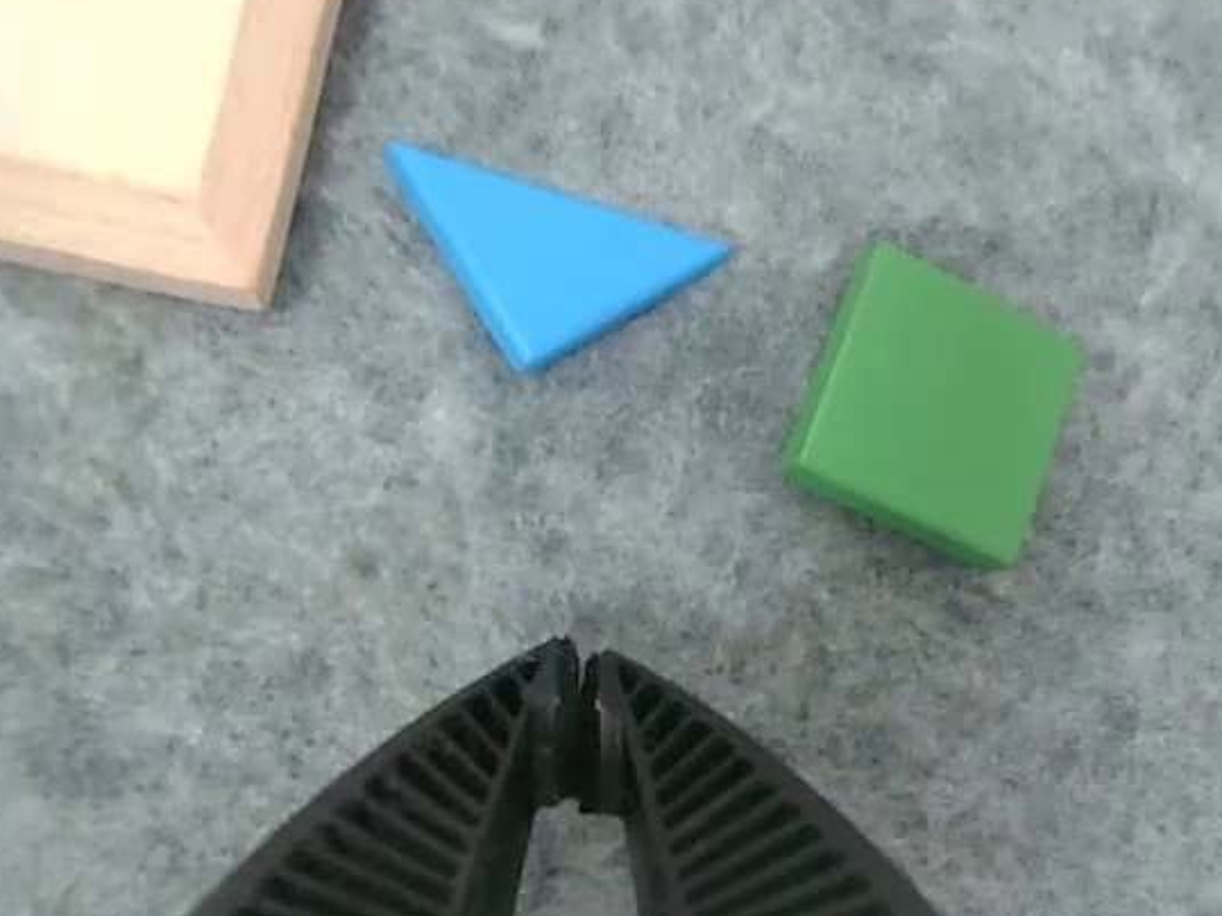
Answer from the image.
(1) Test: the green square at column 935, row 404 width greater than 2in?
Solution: No
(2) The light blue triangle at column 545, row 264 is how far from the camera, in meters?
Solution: 0.135m
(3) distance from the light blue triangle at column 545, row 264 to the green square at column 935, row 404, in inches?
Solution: 2.2in
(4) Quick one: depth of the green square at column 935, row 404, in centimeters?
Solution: 14.3cm
